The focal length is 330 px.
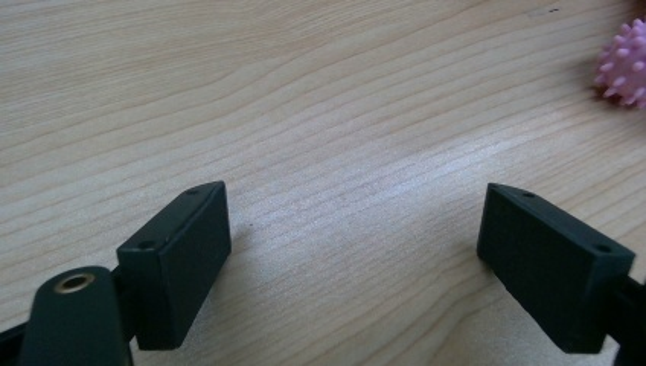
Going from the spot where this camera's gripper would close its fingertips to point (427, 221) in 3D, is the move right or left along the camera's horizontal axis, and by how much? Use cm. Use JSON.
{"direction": "right", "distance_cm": 2.5}

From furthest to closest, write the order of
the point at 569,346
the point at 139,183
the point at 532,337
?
1. the point at 139,183
2. the point at 532,337
3. the point at 569,346

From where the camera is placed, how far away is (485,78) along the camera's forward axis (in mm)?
139

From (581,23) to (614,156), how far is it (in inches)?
3.02

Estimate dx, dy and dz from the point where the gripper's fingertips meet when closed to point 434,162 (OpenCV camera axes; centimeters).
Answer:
(3.1, -1.5, 0.6)

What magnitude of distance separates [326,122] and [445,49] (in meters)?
0.07

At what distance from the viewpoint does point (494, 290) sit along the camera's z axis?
0.322ft

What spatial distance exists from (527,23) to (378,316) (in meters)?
0.15

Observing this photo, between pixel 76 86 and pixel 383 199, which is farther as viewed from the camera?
pixel 76 86

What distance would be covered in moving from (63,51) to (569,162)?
21.2 centimetres

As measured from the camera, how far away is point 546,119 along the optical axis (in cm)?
12.9

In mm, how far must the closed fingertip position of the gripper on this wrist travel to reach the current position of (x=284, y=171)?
26

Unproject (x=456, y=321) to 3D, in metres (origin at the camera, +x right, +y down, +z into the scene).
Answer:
(0.038, 0.039, 0.094)

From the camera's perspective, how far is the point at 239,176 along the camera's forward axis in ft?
0.38

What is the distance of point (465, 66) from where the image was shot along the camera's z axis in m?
0.14

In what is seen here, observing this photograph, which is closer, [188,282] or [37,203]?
[188,282]

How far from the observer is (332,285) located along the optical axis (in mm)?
98

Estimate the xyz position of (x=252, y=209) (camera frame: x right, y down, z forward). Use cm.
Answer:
(-2.4, 0.9, 11.0)

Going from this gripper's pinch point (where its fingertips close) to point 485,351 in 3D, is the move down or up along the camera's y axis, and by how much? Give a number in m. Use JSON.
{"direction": "down", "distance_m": 0.039}

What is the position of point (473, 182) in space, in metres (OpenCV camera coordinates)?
(0.053, 0.000, 0.116)

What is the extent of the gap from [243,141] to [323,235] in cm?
4.7

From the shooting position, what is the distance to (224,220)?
0.09m

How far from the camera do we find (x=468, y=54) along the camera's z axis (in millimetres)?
146

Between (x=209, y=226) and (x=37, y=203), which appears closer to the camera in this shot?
(x=209, y=226)

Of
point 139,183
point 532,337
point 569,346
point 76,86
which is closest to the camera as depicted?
point 569,346

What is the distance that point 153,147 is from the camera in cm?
12.1

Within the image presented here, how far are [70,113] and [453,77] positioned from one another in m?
0.16
